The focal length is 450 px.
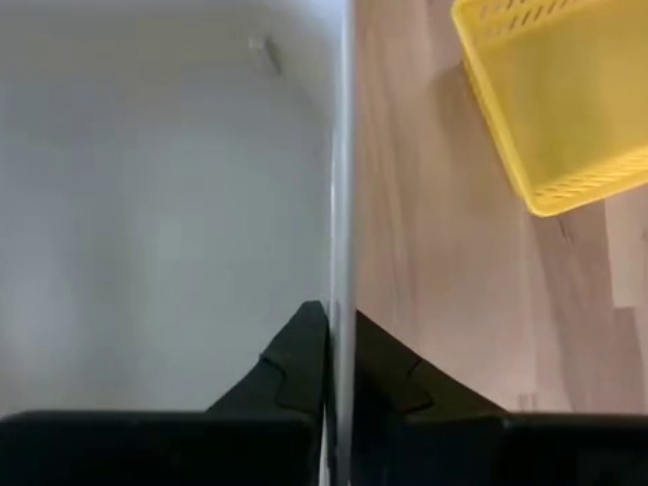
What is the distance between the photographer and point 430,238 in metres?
0.270

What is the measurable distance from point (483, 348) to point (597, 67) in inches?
6.73

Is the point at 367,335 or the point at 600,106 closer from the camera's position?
the point at 367,335

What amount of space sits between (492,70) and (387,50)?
0.202ft

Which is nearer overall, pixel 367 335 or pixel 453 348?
pixel 367 335

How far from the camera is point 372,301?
0.900ft

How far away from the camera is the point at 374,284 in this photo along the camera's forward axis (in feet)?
0.899

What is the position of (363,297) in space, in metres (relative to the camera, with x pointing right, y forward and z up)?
(0.023, 0.275, -0.033)

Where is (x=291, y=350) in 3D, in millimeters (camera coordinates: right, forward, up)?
(-6, 77, -19)

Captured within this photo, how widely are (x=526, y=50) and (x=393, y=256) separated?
14.0 cm

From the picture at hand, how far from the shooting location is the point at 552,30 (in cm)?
26.1

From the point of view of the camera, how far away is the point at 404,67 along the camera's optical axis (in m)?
0.270

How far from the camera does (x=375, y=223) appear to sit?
0.273 meters

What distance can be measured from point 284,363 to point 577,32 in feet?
0.906

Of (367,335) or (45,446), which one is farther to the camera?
(367,335)

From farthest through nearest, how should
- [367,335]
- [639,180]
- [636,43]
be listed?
[636,43]
[639,180]
[367,335]

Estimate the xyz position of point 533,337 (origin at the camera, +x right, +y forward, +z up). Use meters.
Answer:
(0.121, 0.265, -0.055)

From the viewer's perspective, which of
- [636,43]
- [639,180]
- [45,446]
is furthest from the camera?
[636,43]

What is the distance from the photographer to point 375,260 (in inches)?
10.78

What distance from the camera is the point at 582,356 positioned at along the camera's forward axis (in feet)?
0.862

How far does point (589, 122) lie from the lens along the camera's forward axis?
26.0 cm

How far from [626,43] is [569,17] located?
1.34 inches

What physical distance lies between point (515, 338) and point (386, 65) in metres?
0.179
